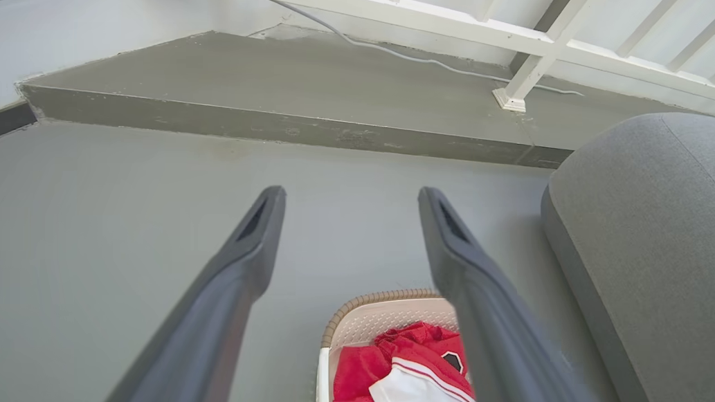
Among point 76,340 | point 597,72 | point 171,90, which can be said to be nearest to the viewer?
point 76,340

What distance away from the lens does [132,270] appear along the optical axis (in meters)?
0.461

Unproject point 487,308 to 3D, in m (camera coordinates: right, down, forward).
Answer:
(0.027, 0.022, 0.073)

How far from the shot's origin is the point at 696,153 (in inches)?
18.12

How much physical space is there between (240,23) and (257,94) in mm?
235

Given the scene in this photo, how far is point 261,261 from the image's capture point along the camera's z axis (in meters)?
0.091

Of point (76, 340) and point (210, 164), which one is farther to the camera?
point (210, 164)

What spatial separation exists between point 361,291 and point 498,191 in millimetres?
411

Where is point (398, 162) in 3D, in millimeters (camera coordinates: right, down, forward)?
(86, -82, 732)

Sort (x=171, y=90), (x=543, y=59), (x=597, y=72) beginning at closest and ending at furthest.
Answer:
(x=171, y=90)
(x=543, y=59)
(x=597, y=72)

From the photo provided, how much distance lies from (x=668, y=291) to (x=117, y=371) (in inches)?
27.34

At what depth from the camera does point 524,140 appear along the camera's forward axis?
78.7cm

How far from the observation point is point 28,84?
0.485 metres

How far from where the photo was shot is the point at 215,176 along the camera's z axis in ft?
1.916

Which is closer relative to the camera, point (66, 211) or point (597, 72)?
point (66, 211)

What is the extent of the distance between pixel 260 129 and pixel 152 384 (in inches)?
24.42

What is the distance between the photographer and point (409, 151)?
74.5 centimetres

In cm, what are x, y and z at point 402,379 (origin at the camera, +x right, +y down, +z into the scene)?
(5.4, 21.6, 42.7)

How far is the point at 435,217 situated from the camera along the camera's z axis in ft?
0.315

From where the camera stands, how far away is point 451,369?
46.3cm

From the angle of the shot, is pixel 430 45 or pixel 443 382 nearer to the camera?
pixel 443 382

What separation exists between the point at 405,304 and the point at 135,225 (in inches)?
16.15

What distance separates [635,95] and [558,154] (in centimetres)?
54.9
